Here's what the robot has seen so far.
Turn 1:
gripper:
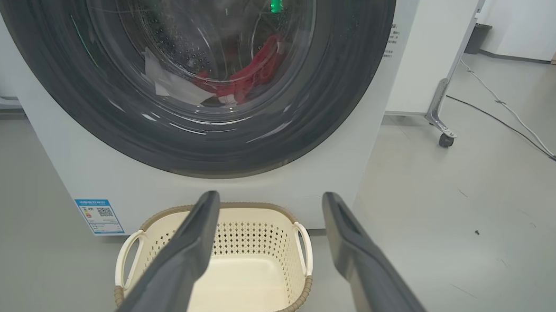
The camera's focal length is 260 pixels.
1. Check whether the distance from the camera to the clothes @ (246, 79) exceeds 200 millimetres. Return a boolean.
True
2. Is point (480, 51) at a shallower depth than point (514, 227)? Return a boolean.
False
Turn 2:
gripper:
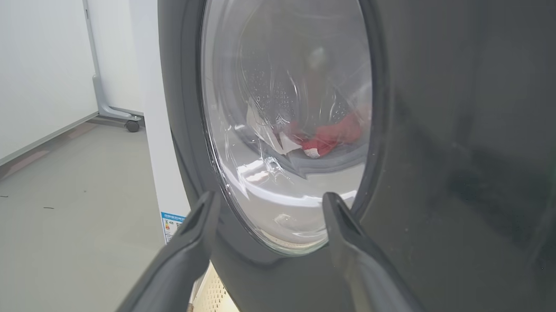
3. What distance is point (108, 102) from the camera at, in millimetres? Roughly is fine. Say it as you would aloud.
One thousand eighty-five millimetres.
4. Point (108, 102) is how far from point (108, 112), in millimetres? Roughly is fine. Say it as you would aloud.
Thirty-eight millimetres.
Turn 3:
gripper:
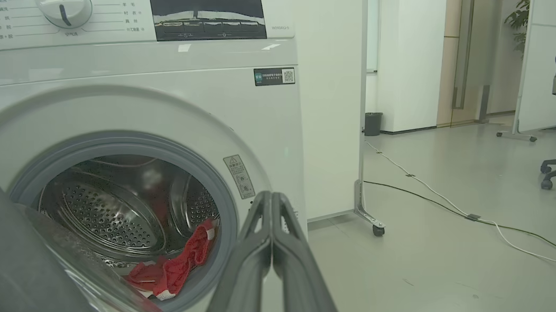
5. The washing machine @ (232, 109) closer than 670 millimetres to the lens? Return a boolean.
True
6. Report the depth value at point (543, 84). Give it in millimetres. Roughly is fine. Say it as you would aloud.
Two thousand three hundred sixty-eight millimetres.
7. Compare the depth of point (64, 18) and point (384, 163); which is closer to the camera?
Point (64, 18).
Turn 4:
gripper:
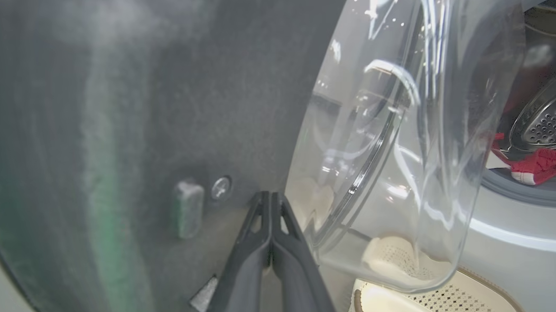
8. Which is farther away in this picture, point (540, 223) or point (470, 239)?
Point (470, 239).
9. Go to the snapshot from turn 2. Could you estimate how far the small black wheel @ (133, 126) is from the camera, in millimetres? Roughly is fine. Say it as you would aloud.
One thousand twelve millimetres.
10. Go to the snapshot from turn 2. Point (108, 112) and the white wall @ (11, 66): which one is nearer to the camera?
The white wall @ (11, 66).
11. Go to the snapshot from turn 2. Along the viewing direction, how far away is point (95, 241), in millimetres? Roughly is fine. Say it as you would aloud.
Five hundred twenty-nine millimetres.
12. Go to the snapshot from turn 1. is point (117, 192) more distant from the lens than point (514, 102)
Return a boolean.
False
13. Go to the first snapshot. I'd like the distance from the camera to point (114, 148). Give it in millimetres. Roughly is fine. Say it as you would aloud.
Three hundred seventy-six millimetres.
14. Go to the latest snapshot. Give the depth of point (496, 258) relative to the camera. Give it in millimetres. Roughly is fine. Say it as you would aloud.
Four hundred twenty-six millimetres.
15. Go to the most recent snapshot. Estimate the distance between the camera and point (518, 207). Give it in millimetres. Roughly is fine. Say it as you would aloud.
Three hundred eighty-eight millimetres.
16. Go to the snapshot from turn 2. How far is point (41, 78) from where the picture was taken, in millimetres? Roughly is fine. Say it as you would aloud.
Eight hundred twelve millimetres.
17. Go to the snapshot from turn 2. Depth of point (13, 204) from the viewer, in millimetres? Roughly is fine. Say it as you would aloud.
Five hundred fifty-six millimetres.
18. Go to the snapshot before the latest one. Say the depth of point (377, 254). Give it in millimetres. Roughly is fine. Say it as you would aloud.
Nine hundred seventy-two millimetres.
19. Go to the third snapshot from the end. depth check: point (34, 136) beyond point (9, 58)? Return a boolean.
True
